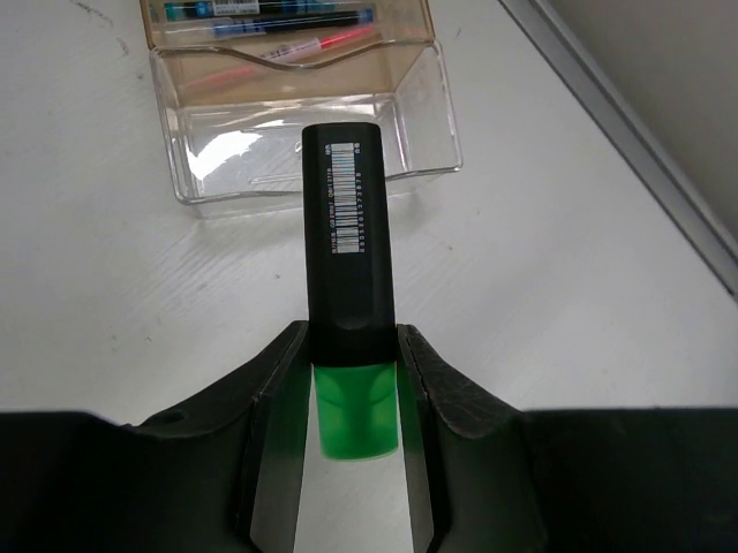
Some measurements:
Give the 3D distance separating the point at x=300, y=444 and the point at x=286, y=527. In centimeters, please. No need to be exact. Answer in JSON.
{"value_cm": 2}
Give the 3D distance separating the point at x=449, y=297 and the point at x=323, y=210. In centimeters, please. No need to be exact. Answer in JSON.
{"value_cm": 20}
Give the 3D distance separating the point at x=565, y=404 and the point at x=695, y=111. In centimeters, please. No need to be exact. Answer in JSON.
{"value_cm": 27}
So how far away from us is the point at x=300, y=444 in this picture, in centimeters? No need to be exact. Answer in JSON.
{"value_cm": 12}
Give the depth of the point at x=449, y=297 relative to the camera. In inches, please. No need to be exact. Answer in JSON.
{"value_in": 13}
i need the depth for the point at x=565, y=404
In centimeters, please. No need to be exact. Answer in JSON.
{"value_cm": 34}
